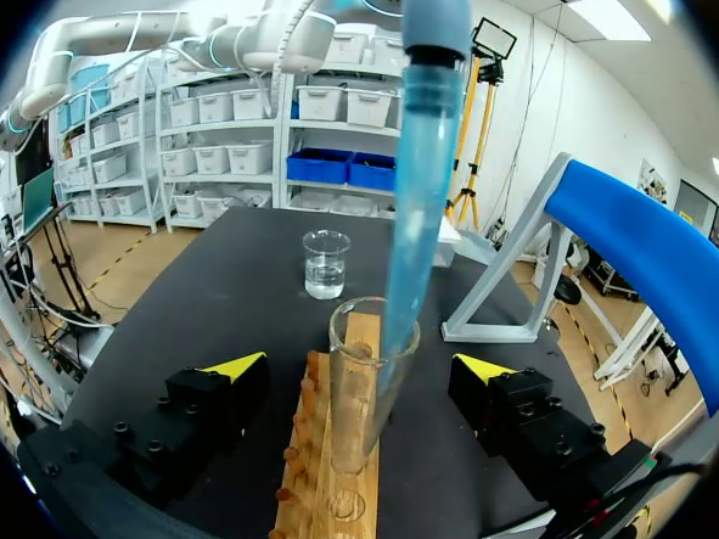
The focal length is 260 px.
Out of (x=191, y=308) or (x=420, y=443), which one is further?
(x=191, y=308)

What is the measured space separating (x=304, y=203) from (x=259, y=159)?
19.83 inches

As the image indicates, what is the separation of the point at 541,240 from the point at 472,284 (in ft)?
8.639

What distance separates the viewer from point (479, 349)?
31.4 cm

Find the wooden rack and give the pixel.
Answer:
[332, 506]

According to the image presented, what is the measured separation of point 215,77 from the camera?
4.172 ft

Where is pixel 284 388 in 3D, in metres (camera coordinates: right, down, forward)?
(-0.080, 0.126, 0.243)

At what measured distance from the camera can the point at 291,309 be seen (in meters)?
0.344

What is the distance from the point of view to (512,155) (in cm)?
195.0

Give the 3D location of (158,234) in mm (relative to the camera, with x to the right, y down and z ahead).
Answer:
(-1920, -331, 1888)

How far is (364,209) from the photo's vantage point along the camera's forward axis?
198.6 centimetres

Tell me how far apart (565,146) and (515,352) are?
2828mm

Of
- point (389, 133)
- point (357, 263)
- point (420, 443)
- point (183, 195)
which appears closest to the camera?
point (420, 443)

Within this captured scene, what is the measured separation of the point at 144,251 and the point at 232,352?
7.229ft

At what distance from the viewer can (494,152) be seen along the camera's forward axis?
6.424 feet

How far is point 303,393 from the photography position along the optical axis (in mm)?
228

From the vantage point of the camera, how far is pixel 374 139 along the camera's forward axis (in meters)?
1.997

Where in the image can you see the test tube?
(359, 397)

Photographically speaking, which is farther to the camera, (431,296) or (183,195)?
(183,195)
